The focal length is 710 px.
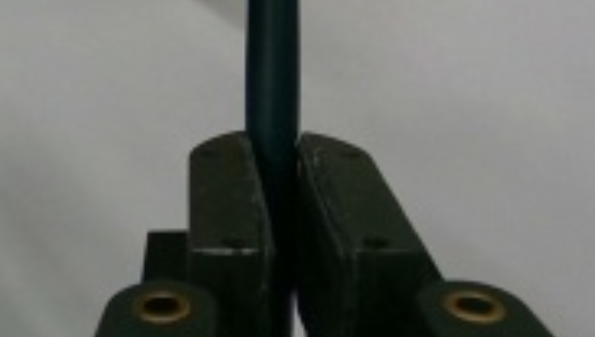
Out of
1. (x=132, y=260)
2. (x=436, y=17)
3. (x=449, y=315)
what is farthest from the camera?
(x=436, y=17)

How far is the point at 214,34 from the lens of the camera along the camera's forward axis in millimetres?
306

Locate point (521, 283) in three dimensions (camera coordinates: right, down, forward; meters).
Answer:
(0.068, 0.035, 0.229)

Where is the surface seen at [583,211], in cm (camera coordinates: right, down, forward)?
(9.3, 1.4, 24.8)

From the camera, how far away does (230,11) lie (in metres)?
0.317

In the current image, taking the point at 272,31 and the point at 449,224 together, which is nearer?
the point at 272,31

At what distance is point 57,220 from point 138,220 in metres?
0.029

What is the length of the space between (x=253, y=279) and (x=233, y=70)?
0.743ft

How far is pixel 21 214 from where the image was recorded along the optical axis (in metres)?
0.239

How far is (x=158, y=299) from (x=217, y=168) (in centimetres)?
2.2

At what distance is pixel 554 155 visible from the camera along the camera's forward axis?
263mm

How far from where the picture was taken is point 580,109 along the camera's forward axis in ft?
0.917

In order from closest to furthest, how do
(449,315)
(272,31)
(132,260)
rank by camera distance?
(449,315) < (272,31) < (132,260)

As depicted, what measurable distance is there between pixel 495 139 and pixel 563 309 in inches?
2.75

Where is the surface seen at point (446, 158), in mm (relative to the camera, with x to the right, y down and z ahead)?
(52, -4, 261)

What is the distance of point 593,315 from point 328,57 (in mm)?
138

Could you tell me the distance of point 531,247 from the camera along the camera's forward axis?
0.237 meters

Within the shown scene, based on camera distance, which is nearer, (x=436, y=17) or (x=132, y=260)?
(x=132, y=260)

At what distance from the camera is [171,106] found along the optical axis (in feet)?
0.905

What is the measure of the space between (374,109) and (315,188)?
19.7 centimetres

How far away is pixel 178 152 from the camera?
260 mm

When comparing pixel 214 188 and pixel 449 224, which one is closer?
pixel 214 188

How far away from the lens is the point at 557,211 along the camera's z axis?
247 mm
